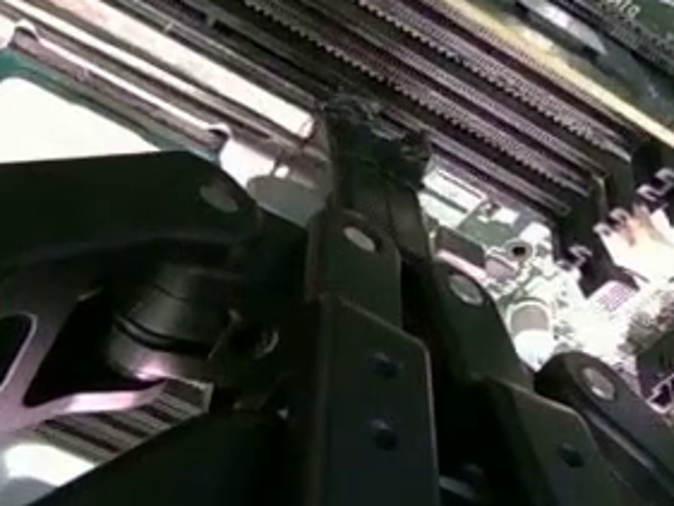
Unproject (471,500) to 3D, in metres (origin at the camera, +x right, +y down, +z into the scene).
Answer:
(0.013, 0.024, 0.093)

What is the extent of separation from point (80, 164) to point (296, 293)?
0.093ft

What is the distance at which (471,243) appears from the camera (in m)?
0.182

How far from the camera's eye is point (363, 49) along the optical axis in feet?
0.497

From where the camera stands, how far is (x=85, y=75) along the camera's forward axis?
6.23 inches

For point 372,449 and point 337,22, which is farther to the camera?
point 337,22

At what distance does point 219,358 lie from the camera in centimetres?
11.0

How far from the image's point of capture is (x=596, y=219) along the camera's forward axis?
162mm

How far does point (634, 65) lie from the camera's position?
148 mm

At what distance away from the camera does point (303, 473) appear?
7.5 cm

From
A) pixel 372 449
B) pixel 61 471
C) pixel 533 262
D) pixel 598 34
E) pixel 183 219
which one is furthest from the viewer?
pixel 61 471

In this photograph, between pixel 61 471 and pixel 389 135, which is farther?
pixel 61 471

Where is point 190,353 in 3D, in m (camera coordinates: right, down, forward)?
(-0.017, 0.012, 0.110)

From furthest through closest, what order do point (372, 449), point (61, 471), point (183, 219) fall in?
point (61, 471) → point (183, 219) → point (372, 449)

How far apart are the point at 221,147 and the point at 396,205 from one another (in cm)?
4.1

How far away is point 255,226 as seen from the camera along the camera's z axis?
0.115 meters

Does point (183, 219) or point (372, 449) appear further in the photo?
point (183, 219)

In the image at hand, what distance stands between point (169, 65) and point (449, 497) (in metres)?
0.094

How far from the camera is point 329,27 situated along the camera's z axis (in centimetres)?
14.9

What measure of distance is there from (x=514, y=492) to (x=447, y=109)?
8.5 cm

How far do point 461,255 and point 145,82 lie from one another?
65 millimetres

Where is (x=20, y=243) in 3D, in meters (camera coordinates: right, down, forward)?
(-0.030, -0.001, 0.089)

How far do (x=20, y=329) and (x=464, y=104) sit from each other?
8.8cm
